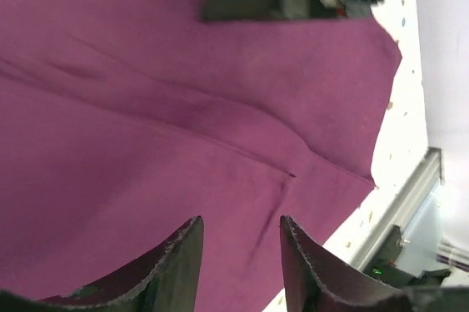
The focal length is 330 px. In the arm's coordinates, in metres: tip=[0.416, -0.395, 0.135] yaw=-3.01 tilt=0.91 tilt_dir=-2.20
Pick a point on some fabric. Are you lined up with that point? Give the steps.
Fabric: pixel (141, 117)
Spot straight below the gripper: (172, 186)
Gap right in the picture: about -0.010 m
Gap up in the picture: about 0.041 m
Picture right, in the arm's axes = (cos(yaw), sin(yaw)) = (cos(-3.01), sin(-3.01)) = (-0.991, -0.131)
Picture up, in the arm's axes = (-sin(yaw), cos(yaw)) = (0.131, -0.991)
Move = gap right * picture right + gap up * picture up = -0.010 * (-0.991, -0.131) + 0.041 * (0.131, -0.991) = (0.015, -0.039) m
Target = tip + move = (0.416, -0.395) + (0.015, -0.039) = (0.431, -0.434) m
Distance to move = sqrt(0.015^2 + (-0.039)^2) = 0.042 m
Lined up (within 0.02 m)? 0.042 >= 0.02, so no
